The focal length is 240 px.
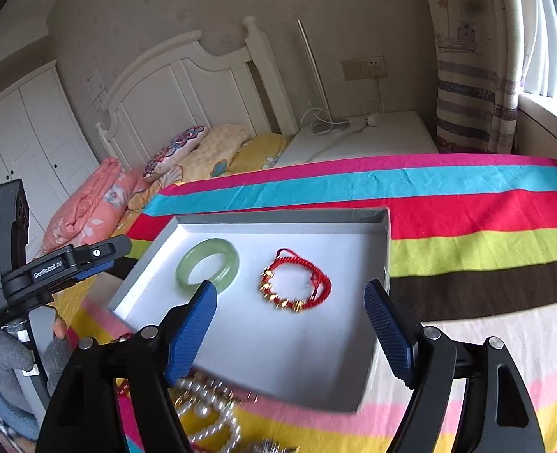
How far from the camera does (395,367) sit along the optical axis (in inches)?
2.65

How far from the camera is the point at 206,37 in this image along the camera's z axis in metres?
0.824

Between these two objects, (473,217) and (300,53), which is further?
(300,53)

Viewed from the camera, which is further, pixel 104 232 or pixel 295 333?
pixel 104 232

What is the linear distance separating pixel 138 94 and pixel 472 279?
162.6 cm

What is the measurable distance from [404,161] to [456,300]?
0.729 ft

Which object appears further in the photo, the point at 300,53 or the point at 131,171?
the point at 131,171

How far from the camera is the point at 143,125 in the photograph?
1269 millimetres

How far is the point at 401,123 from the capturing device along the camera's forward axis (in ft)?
2.383

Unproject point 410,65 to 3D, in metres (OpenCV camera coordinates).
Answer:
(0.504, -0.627, 0.669)

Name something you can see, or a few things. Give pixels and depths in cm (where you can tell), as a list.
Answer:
- white nightstand (367, 138): 71.3 cm
- pearl string (211, 414)
- striped cloth (464, 239): 17.5 cm
- shallow white box (289, 352): 16.4 cm
- green jade bangle (208, 264)

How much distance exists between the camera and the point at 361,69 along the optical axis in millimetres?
764

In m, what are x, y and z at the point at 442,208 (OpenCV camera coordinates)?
(0.176, -0.019, 0.214)

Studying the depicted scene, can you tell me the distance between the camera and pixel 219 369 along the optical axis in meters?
0.170

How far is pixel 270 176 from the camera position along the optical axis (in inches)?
15.46

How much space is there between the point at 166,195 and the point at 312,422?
51.3cm

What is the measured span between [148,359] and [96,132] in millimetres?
2250

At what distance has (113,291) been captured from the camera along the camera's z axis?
0.310m
